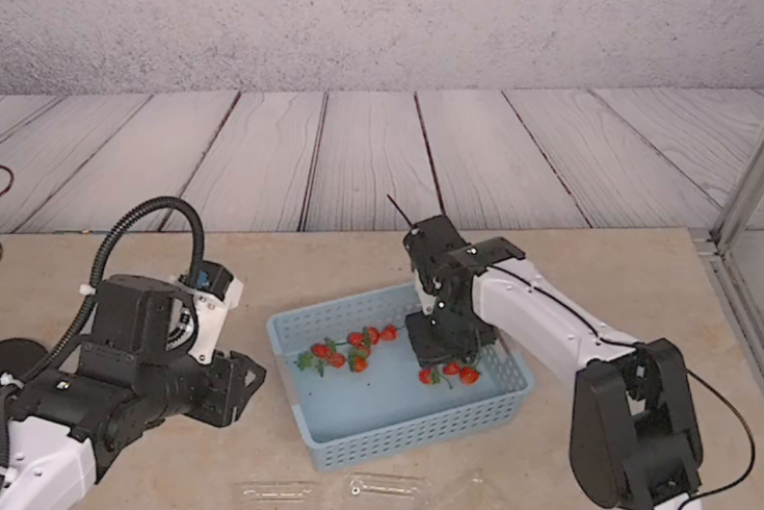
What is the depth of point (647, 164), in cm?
117.6
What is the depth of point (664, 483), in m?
0.656
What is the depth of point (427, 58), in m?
1.046
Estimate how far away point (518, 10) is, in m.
0.996
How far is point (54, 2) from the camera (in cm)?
97.7
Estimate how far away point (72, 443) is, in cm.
54.4
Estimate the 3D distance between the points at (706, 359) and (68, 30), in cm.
96.3
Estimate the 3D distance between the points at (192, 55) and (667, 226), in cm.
78.9
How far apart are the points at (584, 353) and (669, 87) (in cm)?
59.6
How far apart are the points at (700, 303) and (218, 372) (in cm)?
78.9
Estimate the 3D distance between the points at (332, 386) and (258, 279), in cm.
22.8
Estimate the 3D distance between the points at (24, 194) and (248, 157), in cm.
35.7
